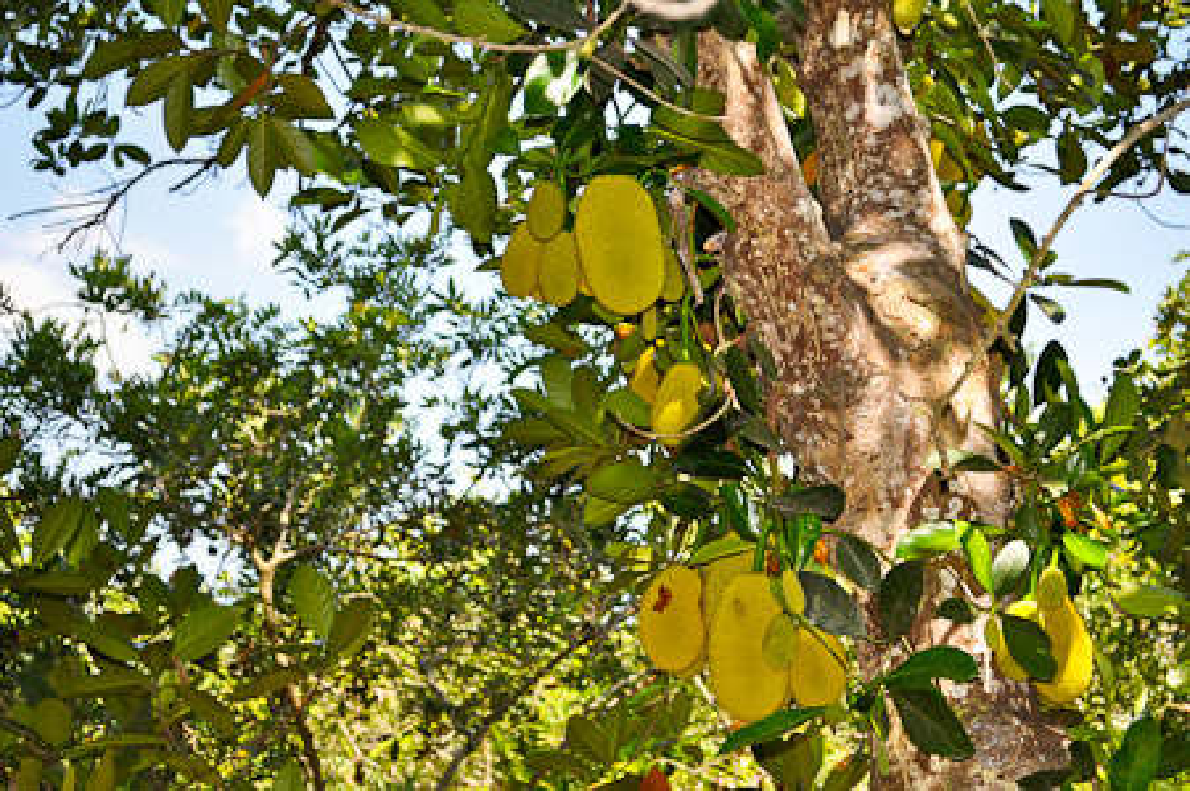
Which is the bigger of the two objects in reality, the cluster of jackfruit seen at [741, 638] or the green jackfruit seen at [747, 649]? the cluster of jackfruit
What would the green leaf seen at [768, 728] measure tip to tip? 0.23 meters
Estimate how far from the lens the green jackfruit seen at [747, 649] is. 4.30 meters
